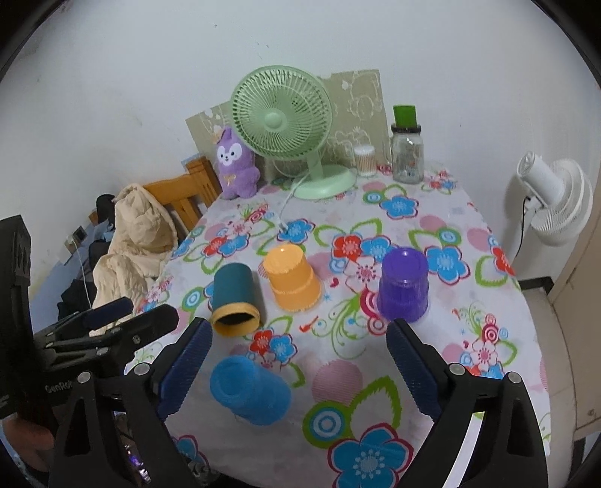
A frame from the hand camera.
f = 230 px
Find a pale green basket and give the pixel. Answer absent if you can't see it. absent
Give the pixel coordinates of a purple cup. Answer absent if you can't see it. column 404, row 285
What's the z-distance of the blue cup near column 250, row 390 from the camera? Answer absent if you can't see it. 7 in
I want to know how far the spot at pixel column 295, row 184 is from the camera. 23 in
Check whether the camera can see an orange cup. yes
